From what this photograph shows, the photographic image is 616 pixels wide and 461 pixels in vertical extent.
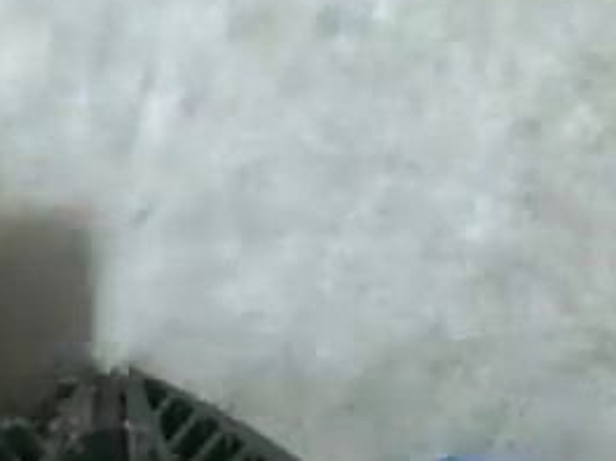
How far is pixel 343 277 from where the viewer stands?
12.3cm

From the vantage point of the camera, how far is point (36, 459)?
111 millimetres

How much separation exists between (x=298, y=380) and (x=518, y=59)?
4.6 centimetres

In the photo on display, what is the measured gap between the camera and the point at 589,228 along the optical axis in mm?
130

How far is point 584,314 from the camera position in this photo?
0.129m

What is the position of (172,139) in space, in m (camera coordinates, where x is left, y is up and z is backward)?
(0.015, 0.010, -0.121)

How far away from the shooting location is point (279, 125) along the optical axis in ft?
0.405

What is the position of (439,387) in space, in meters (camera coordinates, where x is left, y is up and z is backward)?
(-0.015, -0.018, -0.125)

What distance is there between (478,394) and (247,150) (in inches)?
1.53

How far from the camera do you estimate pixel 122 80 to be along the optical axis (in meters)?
0.120

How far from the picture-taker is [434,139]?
127 millimetres

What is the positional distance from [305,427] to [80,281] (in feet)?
0.099

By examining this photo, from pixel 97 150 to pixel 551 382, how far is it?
0.194 ft

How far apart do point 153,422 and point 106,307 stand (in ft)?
0.046

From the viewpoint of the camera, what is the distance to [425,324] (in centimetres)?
12.5

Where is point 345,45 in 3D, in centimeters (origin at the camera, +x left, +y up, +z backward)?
(-0.4, 2.2, -12.6)

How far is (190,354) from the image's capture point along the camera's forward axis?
4.68 inches
